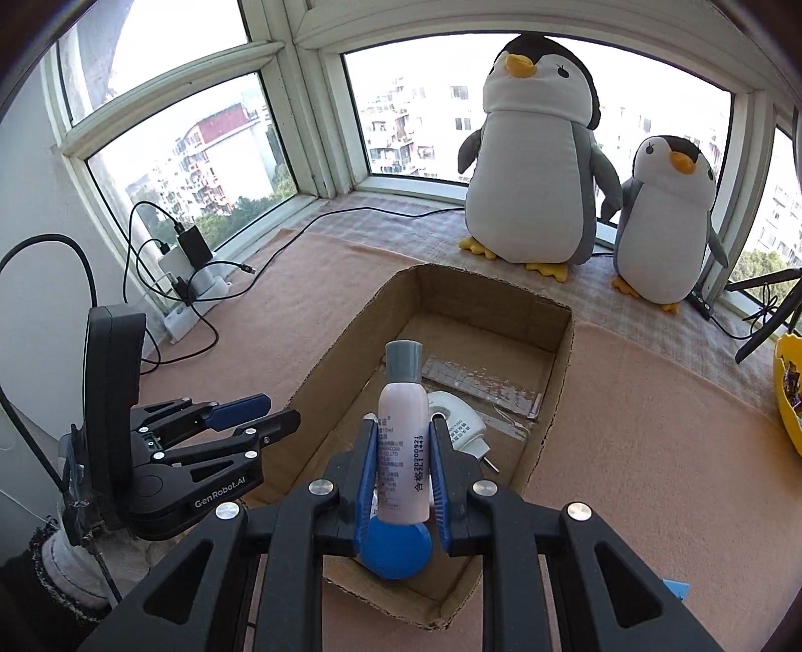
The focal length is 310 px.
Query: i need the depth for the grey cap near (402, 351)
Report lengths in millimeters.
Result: 120 mm.
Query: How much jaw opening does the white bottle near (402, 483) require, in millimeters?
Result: 18 mm.
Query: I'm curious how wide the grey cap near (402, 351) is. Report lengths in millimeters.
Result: 13 mm.
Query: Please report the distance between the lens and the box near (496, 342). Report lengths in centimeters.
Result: 29.3 cm.
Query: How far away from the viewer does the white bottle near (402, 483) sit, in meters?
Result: 0.104 m.
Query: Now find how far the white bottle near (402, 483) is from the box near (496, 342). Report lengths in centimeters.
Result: 21.7 cm.
